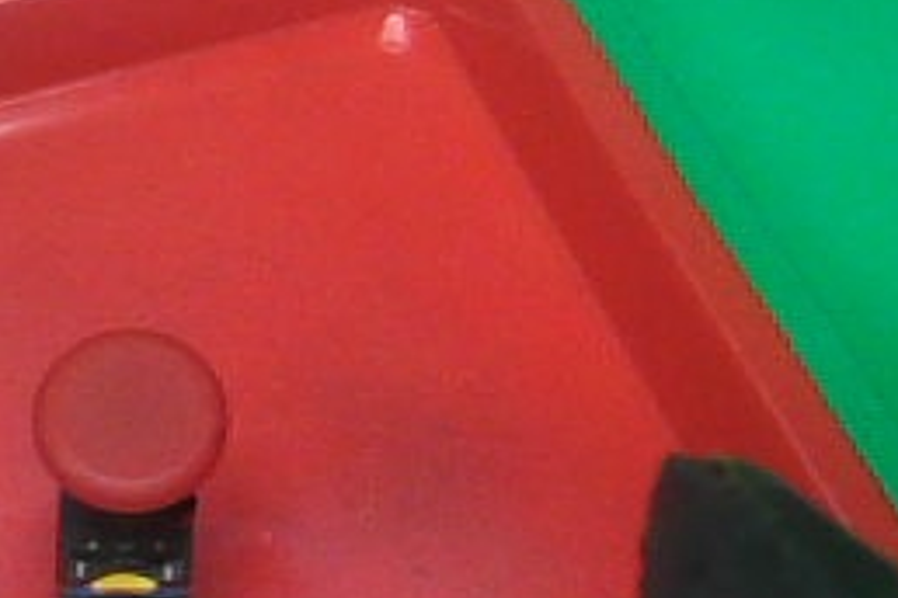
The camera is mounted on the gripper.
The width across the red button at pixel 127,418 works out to 0.04m.
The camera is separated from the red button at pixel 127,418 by 0.33m.
